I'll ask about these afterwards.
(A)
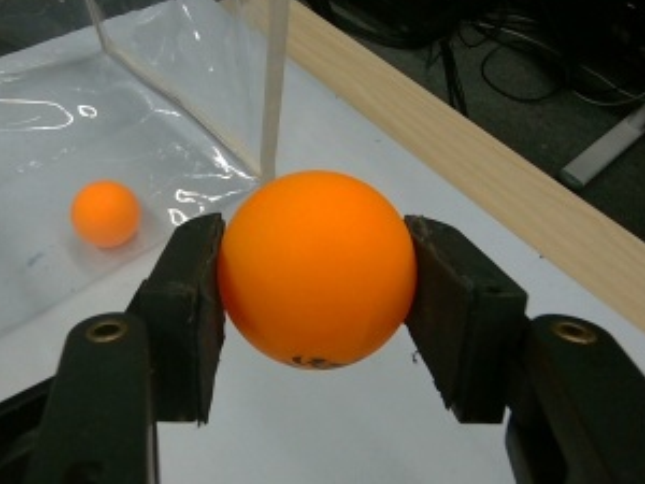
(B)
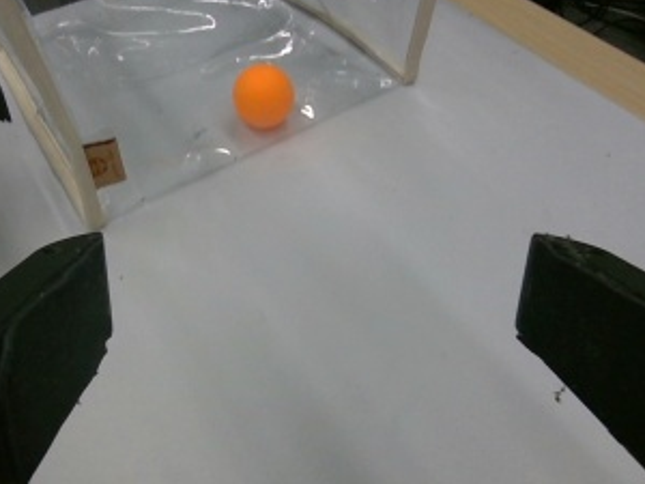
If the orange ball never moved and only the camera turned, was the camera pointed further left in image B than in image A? yes
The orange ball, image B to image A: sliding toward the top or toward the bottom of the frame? toward the bottom
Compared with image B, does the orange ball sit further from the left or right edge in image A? right
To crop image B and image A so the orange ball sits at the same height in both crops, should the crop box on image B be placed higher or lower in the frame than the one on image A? higher
